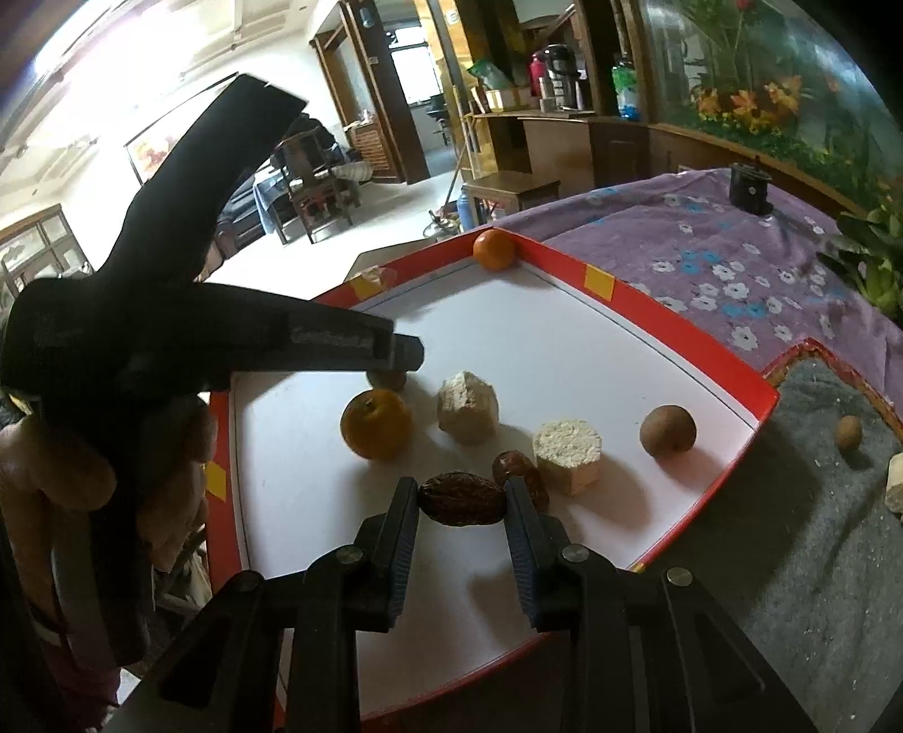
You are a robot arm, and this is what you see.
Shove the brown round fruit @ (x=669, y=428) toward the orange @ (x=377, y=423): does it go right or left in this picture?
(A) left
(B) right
A
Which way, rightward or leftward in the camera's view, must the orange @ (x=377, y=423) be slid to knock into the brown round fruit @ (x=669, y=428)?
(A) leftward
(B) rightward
B
